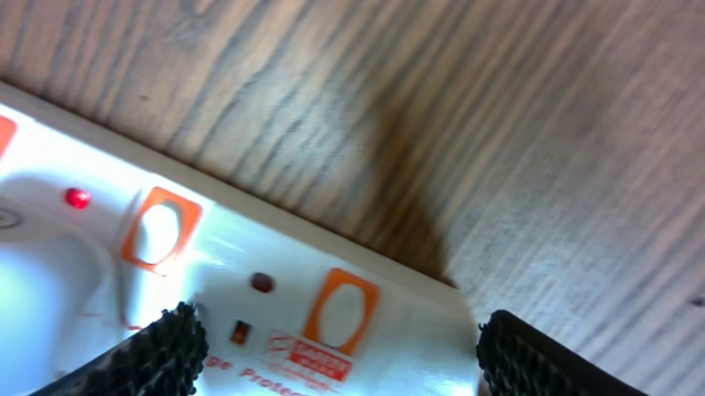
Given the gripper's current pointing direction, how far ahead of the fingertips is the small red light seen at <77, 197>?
0.013 meters
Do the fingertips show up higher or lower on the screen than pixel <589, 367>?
higher
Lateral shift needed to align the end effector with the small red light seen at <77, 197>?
left by 0.072 meters
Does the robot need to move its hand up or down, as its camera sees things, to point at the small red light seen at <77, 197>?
up
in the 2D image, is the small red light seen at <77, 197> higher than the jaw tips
yes
